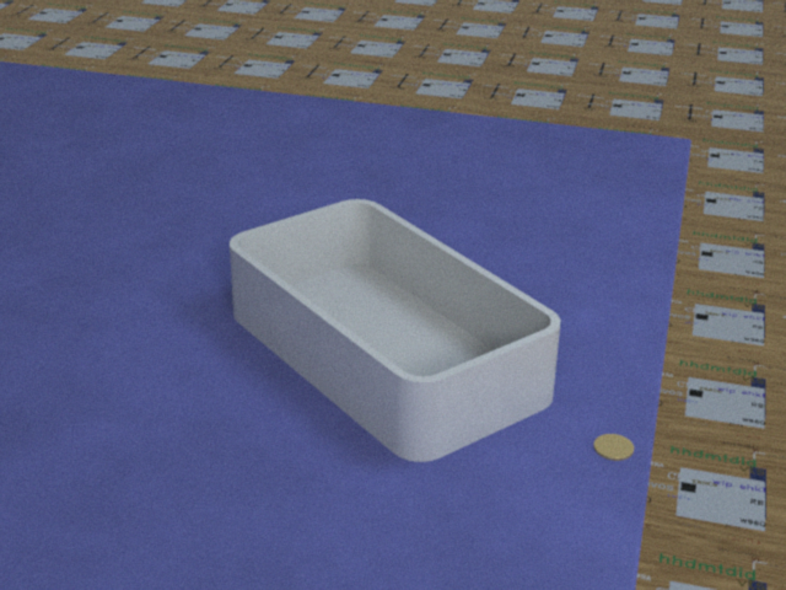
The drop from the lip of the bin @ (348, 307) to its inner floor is 1.7 in.
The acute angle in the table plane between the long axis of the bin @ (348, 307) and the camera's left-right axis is 53°.
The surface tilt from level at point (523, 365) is 90°.
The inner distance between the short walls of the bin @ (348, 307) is 7.0 in.
